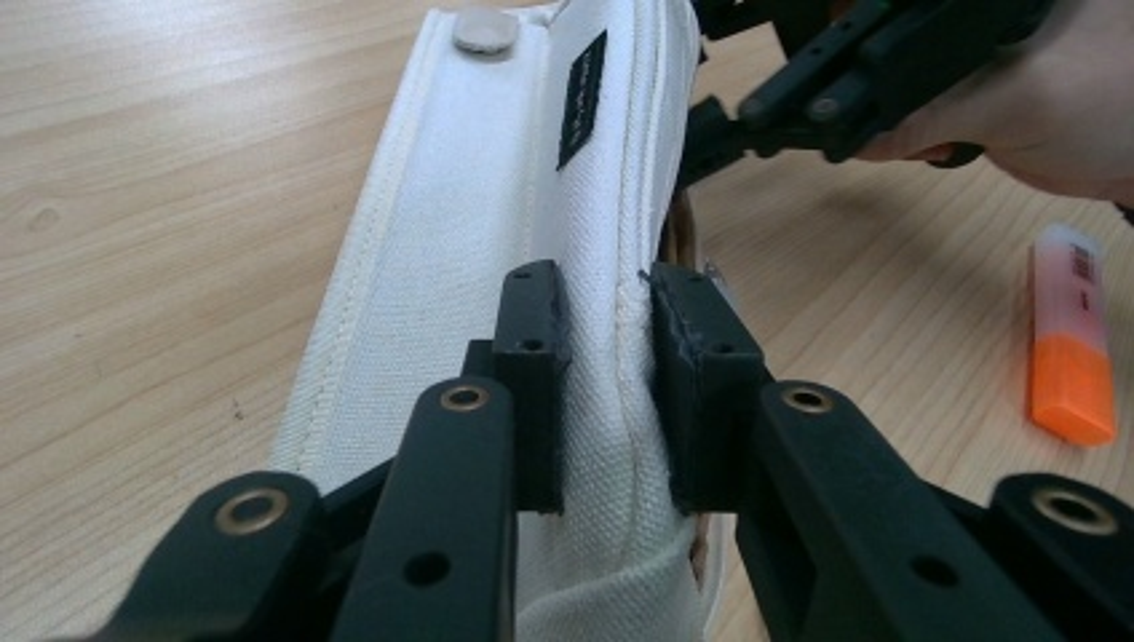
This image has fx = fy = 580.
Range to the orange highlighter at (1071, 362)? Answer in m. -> 0.220m
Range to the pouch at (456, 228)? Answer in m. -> 0.197m
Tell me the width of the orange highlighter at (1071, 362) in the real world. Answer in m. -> 0.028m
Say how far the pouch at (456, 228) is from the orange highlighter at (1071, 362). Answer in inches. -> 9.3in
